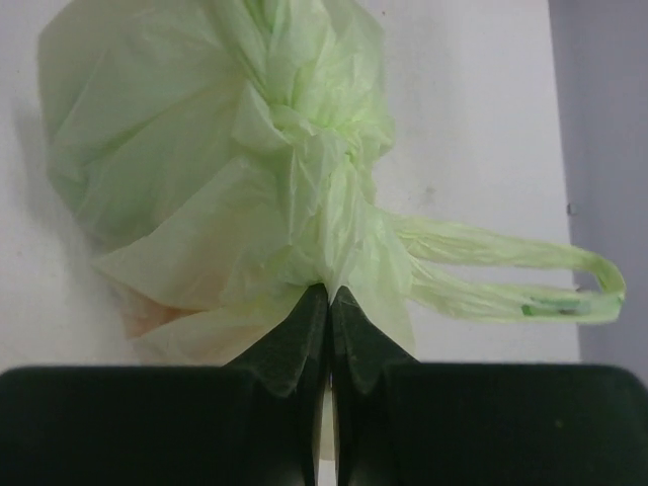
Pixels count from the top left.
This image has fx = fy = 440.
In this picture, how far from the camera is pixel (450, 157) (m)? 0.440 m
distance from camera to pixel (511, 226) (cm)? 49.4 cm
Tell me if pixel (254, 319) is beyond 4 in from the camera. yes
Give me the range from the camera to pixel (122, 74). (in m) 0.170 m
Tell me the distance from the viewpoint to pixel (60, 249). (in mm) 247 mm
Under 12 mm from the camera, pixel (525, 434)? no
